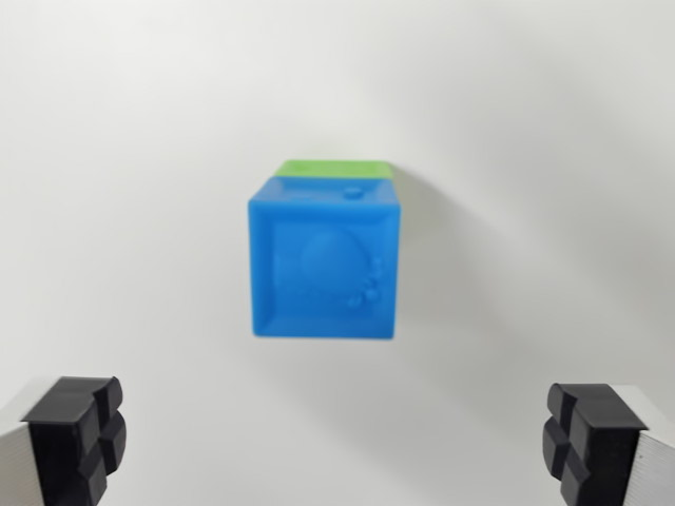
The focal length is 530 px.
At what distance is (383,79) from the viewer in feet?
0.894

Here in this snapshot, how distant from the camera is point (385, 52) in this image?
0.882ft

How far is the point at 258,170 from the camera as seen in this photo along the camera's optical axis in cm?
28.5

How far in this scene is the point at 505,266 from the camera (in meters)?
0.301

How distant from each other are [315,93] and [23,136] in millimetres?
153

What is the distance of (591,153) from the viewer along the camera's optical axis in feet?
0.930

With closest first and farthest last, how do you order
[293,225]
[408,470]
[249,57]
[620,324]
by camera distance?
1. [293,225]
2. [249,57]
3. [620,324]
4. [408,470]

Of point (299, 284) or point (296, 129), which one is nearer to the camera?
point (299, 284)

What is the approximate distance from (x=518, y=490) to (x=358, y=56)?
281mm

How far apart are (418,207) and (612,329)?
0.136 m

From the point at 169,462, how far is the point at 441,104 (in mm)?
268

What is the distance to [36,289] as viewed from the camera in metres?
0.303

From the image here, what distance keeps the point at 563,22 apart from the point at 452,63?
5.7cm

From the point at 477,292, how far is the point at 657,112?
131 millimetres

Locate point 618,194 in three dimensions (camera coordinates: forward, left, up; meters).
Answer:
(0.290, -0.147, 0.032)

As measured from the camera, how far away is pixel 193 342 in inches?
12.32

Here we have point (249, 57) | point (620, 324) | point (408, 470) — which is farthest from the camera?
point (408, 470)

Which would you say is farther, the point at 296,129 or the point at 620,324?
the point at 620,324

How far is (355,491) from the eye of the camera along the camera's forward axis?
13.50 inches

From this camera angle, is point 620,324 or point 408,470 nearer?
point 620,324

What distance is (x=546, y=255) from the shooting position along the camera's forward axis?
0.299 meters

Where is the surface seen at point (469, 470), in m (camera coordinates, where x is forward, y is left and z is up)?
(0.339, -0.078, -0.136)

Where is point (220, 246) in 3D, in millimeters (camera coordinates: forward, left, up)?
(297, 69, 5)
